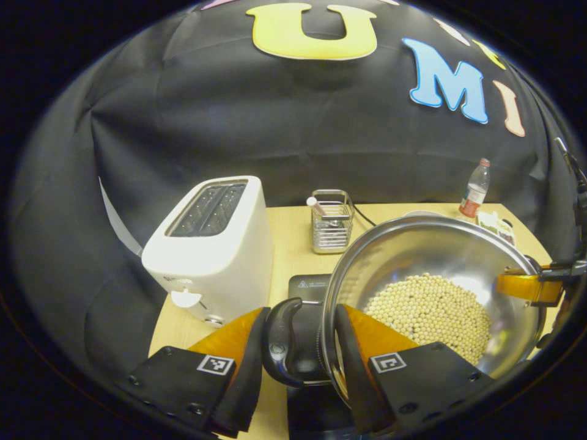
Tell me if the point at (136,256) is nearer to the camera than 330 mm. Answer yes or no. no
Between the point at (298,173) and the point at (405,250), how far is it in mm? About 355 mm, straight-line.
Which of the point at (275,225) or the point at (405,250) is the shorter distance from the camera? The point at (405,250) sits closer.
From the viewpoint of this shot, is the point at (298,173) under 900 mm away? Answer yes or no. yes
Camera-to-point at (398,173) range in mm? I'd say 489 mm.
Tell me how far it is between the point at (275,225) and the point at (136,256). Give it in mm. It's about 499 mm.
Guess how far the point at (228,226) is from the lens. Give it in mm. The camera is 221 mm from the point at (228,226).
